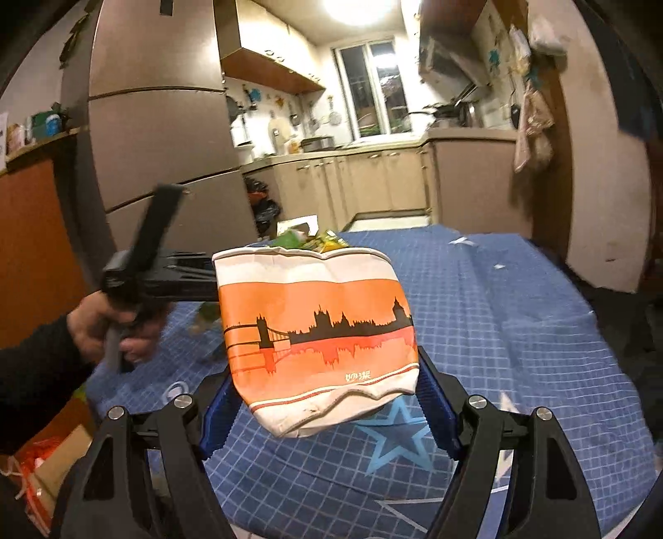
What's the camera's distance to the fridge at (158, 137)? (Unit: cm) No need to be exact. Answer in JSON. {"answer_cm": 52}
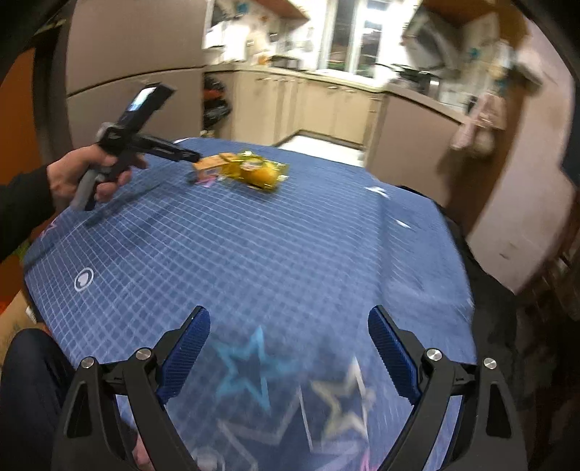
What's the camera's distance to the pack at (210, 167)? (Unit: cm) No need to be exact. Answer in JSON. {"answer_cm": 36}
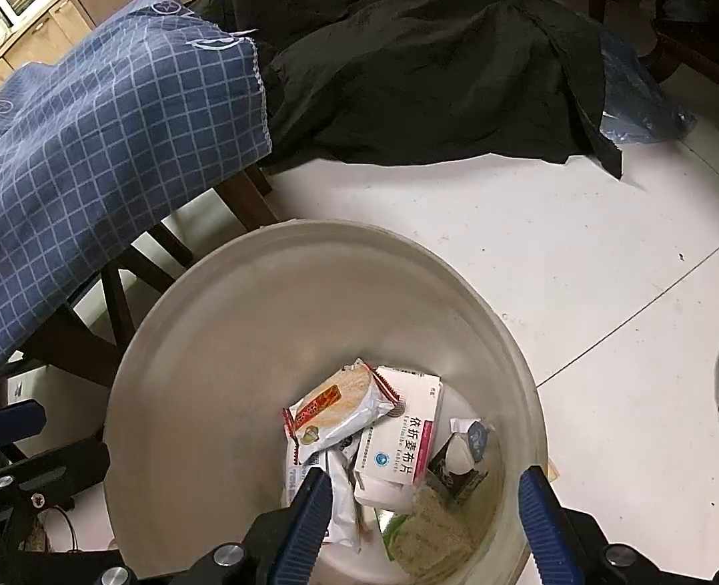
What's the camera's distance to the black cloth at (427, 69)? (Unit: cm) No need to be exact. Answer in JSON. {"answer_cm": 61}
